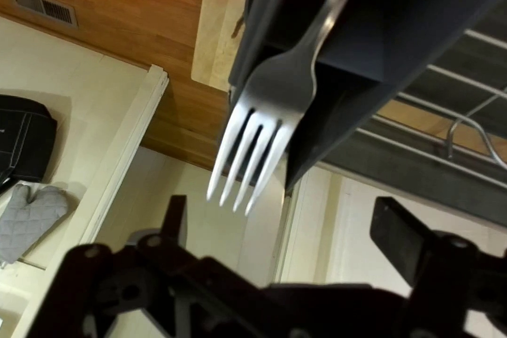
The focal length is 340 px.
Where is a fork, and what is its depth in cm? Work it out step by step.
Position in the image: (280, 87)
Edge pixels: (245, 83), (303, 114)
Size in pixels = sqrt((303 - 245)**2 + (114 - 83)**2) = 66 px
Real size ~ 2.7 cm
Distance = focal length * real size / size in pixels = 340 * 2.7 / 66 = 13.9 cm
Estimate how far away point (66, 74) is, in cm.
184.3
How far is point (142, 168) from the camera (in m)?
2.72
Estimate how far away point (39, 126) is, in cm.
156.7
